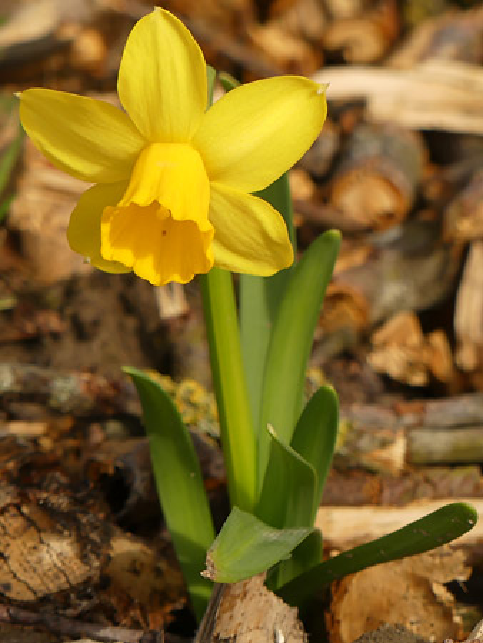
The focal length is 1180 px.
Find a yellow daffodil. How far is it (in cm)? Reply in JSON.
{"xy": [177, 160], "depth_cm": 22.2}
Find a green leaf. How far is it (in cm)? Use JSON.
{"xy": [179, 485], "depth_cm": 27.0}
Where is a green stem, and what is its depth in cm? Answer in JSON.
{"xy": [230, 386], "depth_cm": 25.5}
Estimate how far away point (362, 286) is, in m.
0.403
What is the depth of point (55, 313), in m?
0.404
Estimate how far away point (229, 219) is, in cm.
23.0
